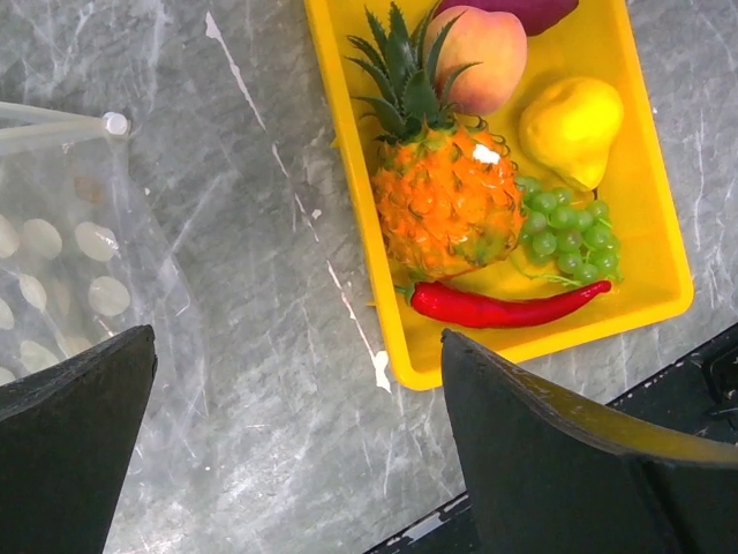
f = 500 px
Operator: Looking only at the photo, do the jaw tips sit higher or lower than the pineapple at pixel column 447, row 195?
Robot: lower
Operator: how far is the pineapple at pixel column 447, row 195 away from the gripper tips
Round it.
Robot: around 8 in
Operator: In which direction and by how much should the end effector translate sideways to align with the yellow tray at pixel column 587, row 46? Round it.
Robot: right by 9 in
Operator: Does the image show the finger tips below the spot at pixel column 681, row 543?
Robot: no
